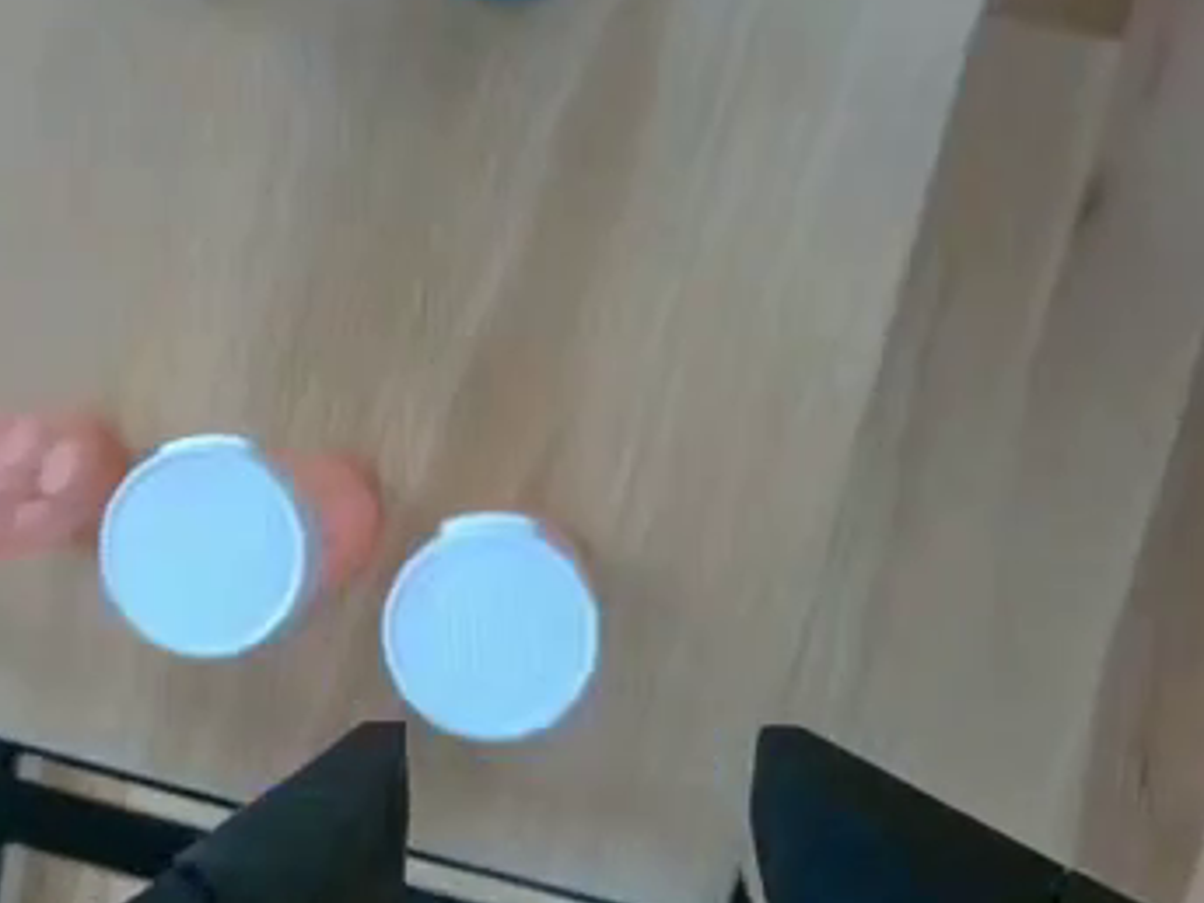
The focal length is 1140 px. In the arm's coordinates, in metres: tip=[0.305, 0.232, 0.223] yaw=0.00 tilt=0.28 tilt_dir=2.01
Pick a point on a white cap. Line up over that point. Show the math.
White cap: at (495, 610)
Where the gripper would land: (619, 649)
Offset right in the image ≈ -0.014 m
Offset up in the image ≈ 0.013 m
Image right, in the arm's axes = (cos(yaw), sin(yaw)) = (cos(0.00), sin(0.00)) = (1.000, 0.000)
Image up, in the arm's axes = (-sin(yaw), cos(yaw)) = (0.000, 1.000)
Move = offset right × image right + offset up × image up = -0.014 × (1.000, 0.000) + 0.013 × (0.000, 1.000) = (-0.014, 0.013) m
New position = tip + move = (0.305, 0.232) + (-0.014, 0.013) = (0.291, 0.245) m
Distance to move = √((-0.014)² + 0.013²) = 0.019 m
Lined up before moving (within 0.02 m)? 0.019 < 0.02, so yes
